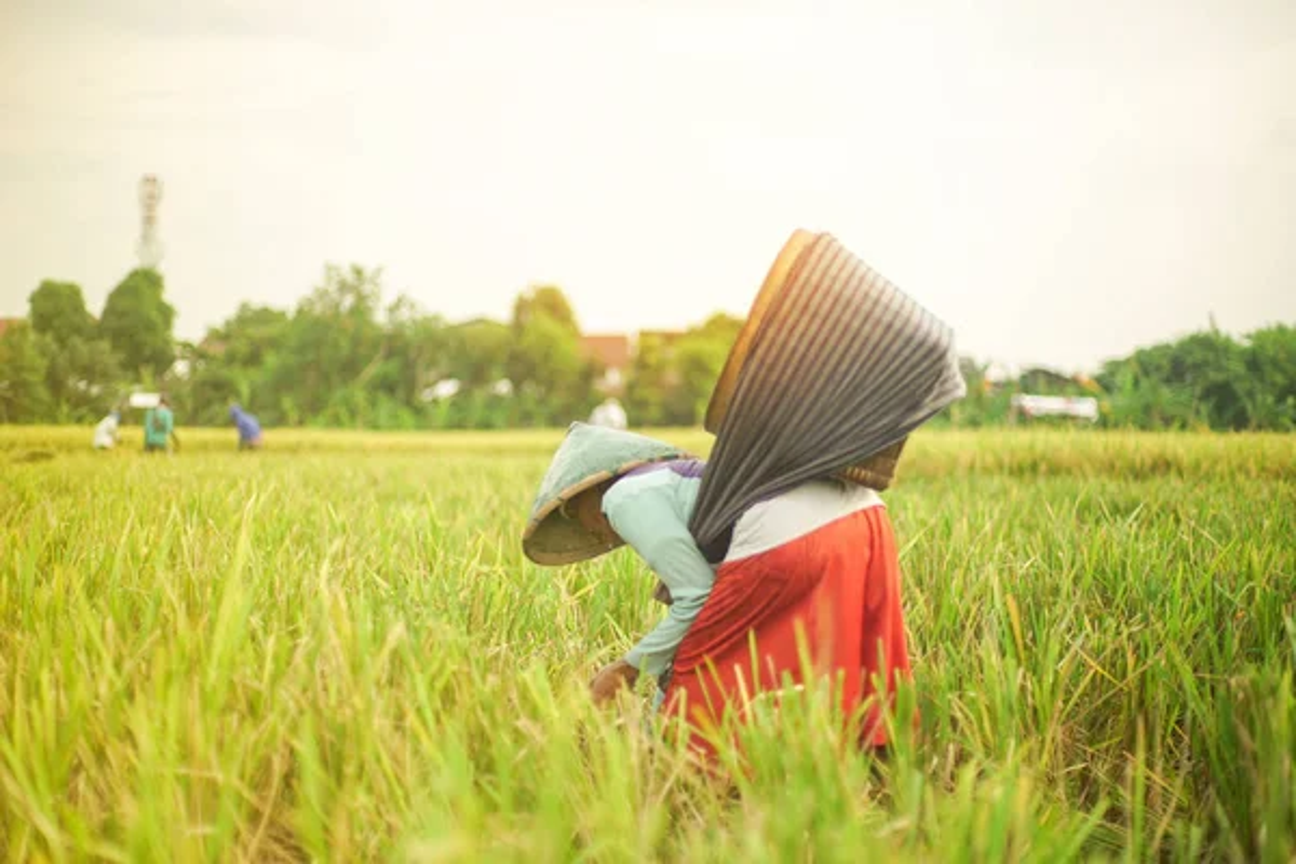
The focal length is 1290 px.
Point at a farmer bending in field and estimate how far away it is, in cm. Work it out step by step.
Location: (798, 495)
Opposite edges: (707, 750), (858, 262)
Size in the image = √((858 - 707)² + (750 - 262)²) = 511 px
Real size ≈ 116.1 cm
Distance from the camera = focal length · real size / size in the image = 1290 · 116.1 / 511 = 293.1 cm
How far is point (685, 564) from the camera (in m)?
3.045
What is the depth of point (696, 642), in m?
3.015
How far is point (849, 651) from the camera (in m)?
2.907
